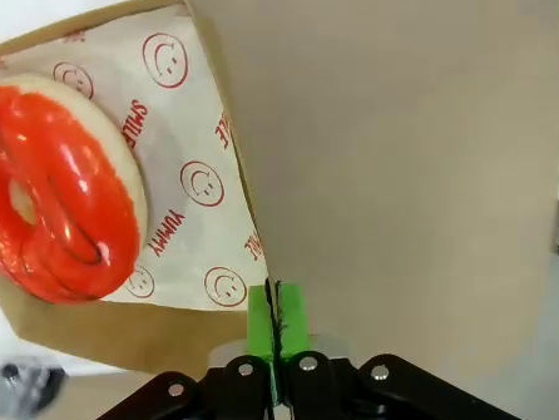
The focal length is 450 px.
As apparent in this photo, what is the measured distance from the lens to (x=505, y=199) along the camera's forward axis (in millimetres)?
300

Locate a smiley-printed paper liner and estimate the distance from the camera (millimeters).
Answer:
(193, 189), 155 millimeters

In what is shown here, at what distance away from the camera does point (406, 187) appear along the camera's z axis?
0.28 m

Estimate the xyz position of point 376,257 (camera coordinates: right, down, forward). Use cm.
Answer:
(6.5, 3.2, 30.0)

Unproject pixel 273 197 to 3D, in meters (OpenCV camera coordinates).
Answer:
(-0.003, -0.007, 0.268)

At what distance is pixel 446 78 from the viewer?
0.830 feet

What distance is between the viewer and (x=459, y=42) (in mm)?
244

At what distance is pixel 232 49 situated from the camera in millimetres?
226

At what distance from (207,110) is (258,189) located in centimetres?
12.6

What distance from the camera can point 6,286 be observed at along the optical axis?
190mm

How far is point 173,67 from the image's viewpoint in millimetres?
133

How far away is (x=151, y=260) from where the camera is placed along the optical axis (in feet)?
0.58

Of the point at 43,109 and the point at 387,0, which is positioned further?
the point at 387,0

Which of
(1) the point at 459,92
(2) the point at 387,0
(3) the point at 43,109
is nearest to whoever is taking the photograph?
(3) the point at 43,109

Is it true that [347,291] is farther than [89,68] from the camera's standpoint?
Yes

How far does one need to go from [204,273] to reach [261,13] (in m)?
0.14

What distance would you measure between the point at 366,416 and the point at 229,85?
0.18 metres

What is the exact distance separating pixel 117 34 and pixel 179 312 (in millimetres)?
116
